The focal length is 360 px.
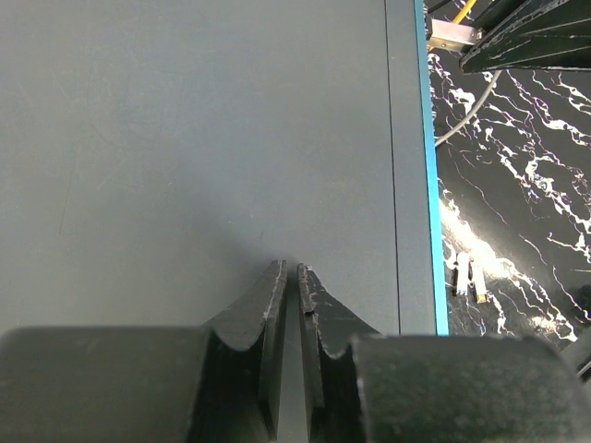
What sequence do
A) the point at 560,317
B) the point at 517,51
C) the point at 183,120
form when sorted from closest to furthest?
the point at 183,120 → the point at 517,51 → the point at 560,317

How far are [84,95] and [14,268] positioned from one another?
88 millimetres

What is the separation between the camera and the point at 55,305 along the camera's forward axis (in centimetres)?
15.1

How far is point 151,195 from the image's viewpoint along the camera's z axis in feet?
0.538

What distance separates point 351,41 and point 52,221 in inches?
6.70

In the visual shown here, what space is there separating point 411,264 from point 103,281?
5.24 inches

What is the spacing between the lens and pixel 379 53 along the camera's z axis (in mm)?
185

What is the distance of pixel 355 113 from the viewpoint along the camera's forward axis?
0.578 feet

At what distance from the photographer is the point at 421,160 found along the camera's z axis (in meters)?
0.169

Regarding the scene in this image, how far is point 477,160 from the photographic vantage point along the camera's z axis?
1.688 feet

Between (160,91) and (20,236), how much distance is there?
92mm

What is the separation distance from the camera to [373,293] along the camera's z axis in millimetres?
153

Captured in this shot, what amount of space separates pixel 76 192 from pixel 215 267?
75mm

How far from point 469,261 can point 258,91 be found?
1.363ft

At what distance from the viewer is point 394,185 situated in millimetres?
166

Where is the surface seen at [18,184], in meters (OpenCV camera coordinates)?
(-0.129, -0.019, 0.165)

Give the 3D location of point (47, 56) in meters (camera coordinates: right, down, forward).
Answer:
(-0.128, -0.086, 0.183)

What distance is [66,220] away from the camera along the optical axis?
0.160 m

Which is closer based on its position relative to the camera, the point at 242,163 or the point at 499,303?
the point at 242,163

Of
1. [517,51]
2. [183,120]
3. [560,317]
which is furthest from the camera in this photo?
[560,317]

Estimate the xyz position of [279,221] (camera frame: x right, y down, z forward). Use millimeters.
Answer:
(-8, -2, 162)

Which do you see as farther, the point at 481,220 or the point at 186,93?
the point at 481,220
